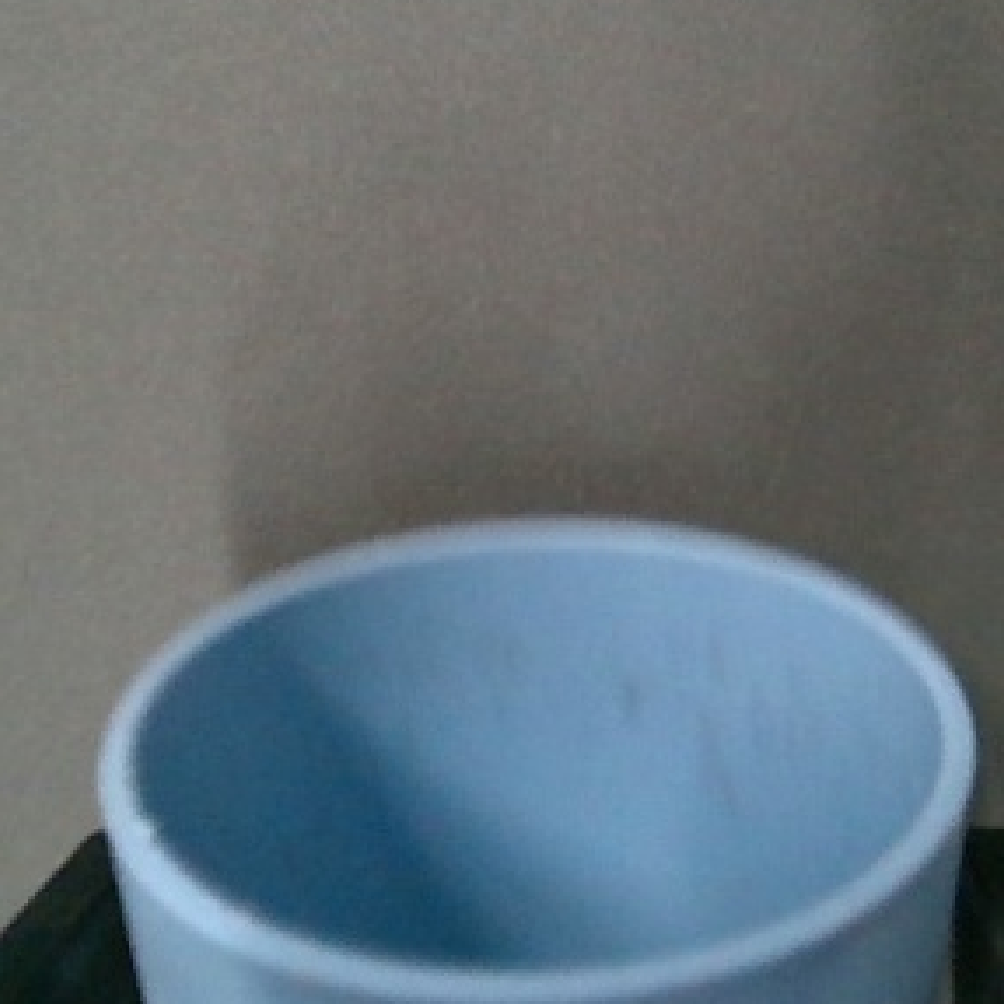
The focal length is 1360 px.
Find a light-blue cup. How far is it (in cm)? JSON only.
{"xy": [536, 841], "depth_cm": 17.1}
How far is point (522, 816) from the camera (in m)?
0.171
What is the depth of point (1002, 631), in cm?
17.4
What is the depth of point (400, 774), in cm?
16.7
